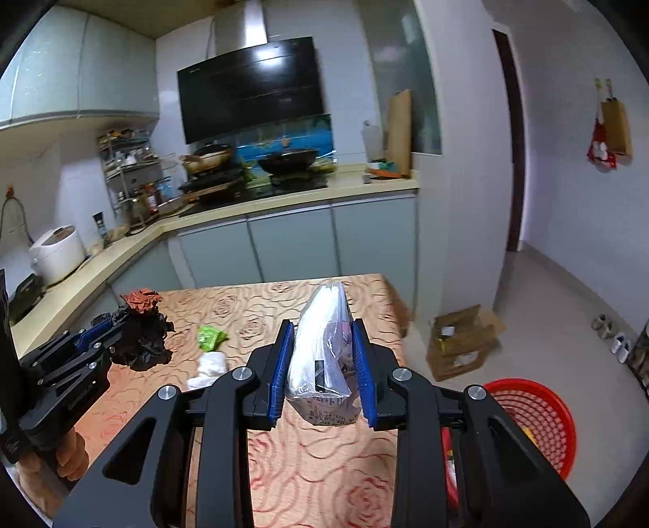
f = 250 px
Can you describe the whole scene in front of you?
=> You are in a kitchen, facing a table with a patterned, rose-design cloth that has a few crumpled wrappers and scraps on it. Behind it, a pale counter with blue-grey cabinets curves around the room, with pans on the stove and a dark range hood above. On the right, a cardboard box and a red basket sit on the floor, with some shoes farther back.
Range to pixel x=263, y=275?
=> Pixel x=263, y=275 appears at a camera distance of 113.5 cm.
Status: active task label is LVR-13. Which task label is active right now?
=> The active task label is LVR-13.
How much is the distance from the green wrapper at x=211, y=337 to the white wad at x=209, y=368?
=> The Euclidean distance from the green wrapper at x=211, y=337 to the white wad at x=209, y=368 measures 8.9 cm.
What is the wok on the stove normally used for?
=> Frying and cooking food
I'm trying to figure out how much farther back pixel x=323, y=250 is than the white wad at x=209, y=368. Any idea?
=> The distance from the camera to pixel x=323, y=250 exceeds that to the white wad at x=209, y=368 by 77.7 cm.
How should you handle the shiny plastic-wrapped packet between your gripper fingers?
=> Hold it with a gentle, even squeeze so the soft wrapping doesn't tear or get crushed.
